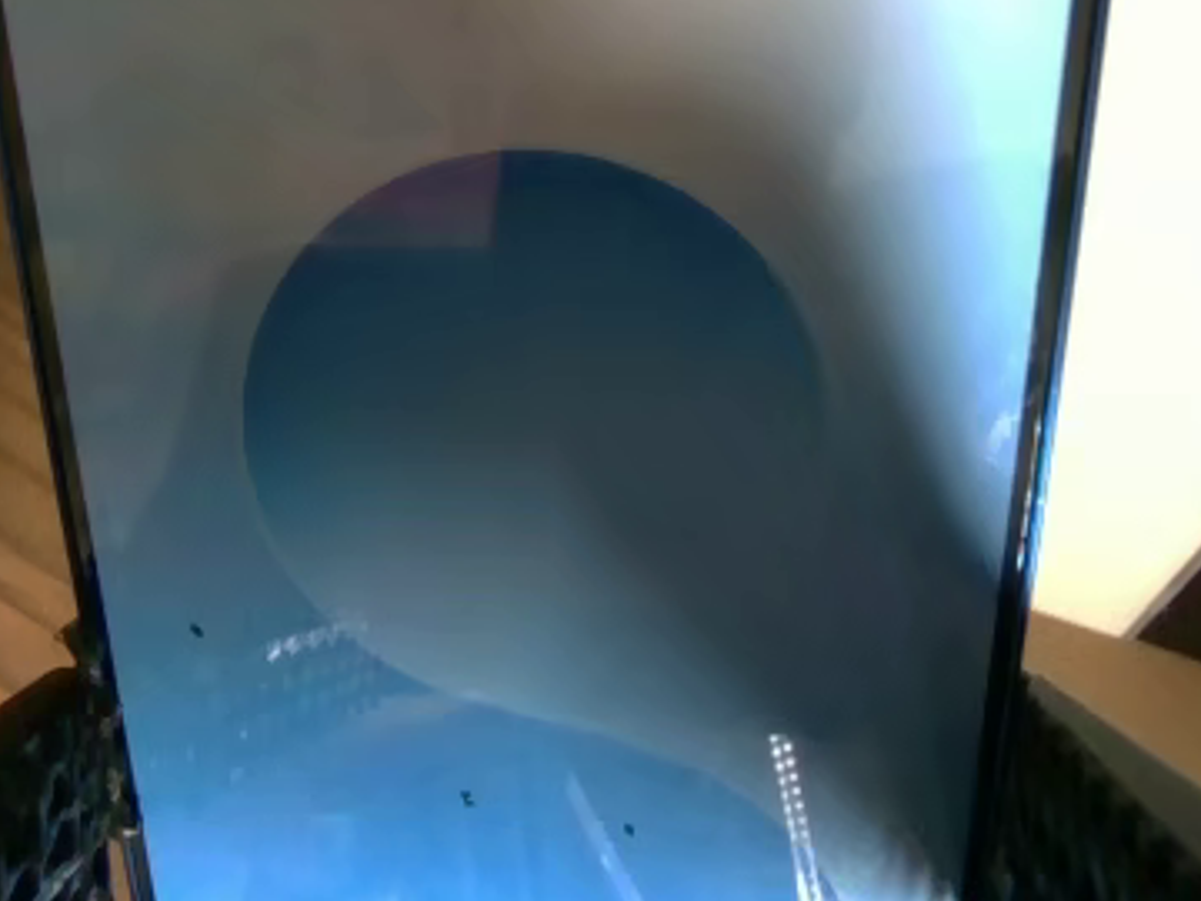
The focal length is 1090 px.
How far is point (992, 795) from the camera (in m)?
0.09
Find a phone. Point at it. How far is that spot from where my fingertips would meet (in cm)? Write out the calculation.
Where the fingertips would meet: at (546, 739), depth ≈ 9.5 cm
Phone: at (538, 68), depth ≈ 7.1 cm
Forward = object depth - fingertip depth = 7.1 - 9.5 = -2.4 cm
Right of the fingertips ≈ 0.0 cm
Down from the fingertips ≈ -5.2 cm
Distance = √(forward² + right² + down²) = √((-2.4)² + 0.0² + (-5.2)²) = 5.7 cm
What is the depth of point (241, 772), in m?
0.09
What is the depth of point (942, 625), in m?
0.08
